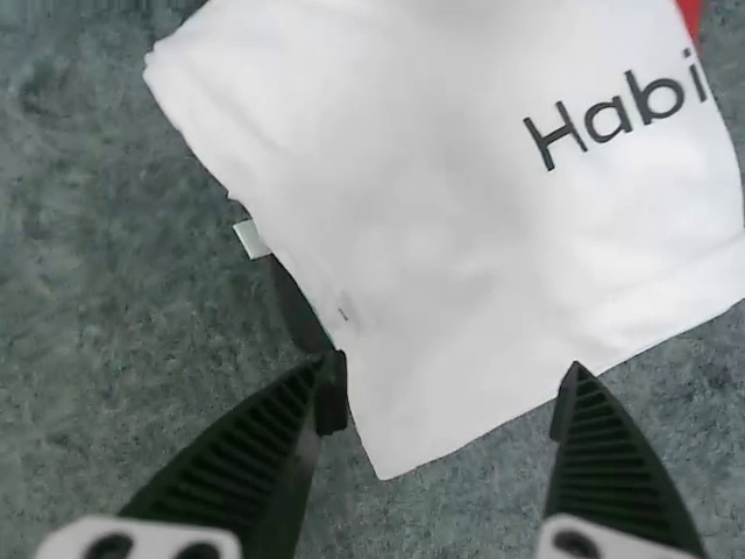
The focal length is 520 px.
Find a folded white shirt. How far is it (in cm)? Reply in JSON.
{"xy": [466, 210], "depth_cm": 16.9}
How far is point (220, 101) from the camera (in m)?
0.156
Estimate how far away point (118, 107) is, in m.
0.201
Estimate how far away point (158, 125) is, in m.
0.204
